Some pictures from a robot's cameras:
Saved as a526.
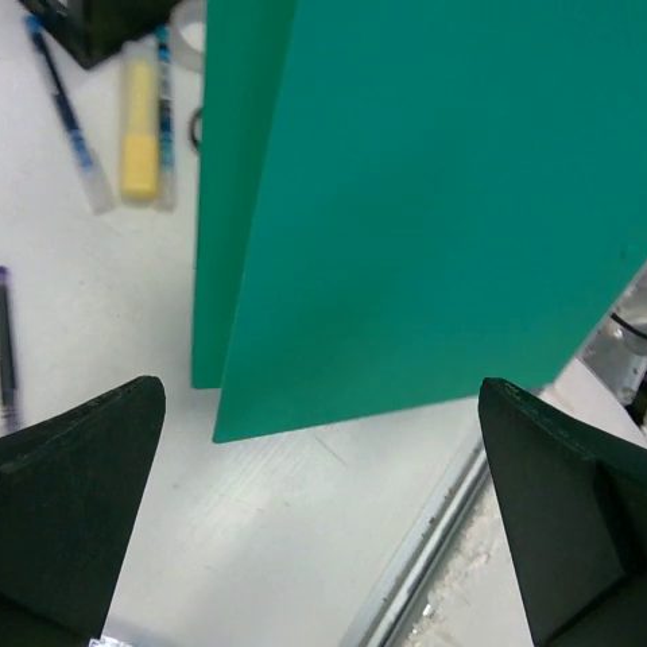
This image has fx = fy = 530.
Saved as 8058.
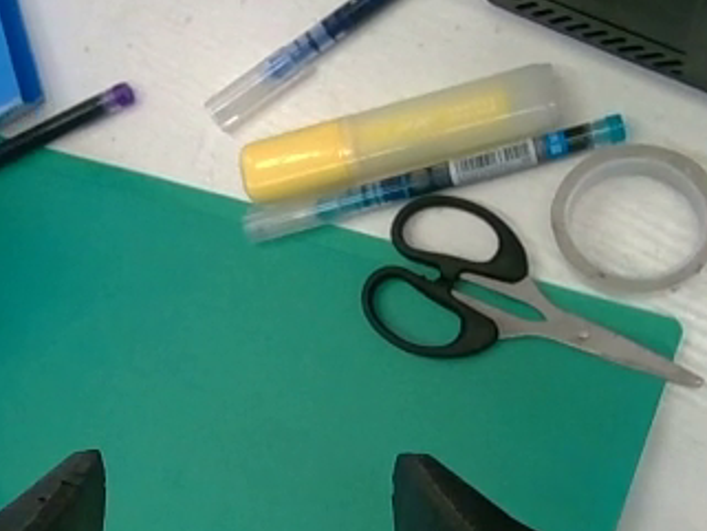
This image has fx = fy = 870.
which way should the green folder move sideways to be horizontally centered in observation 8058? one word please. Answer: right
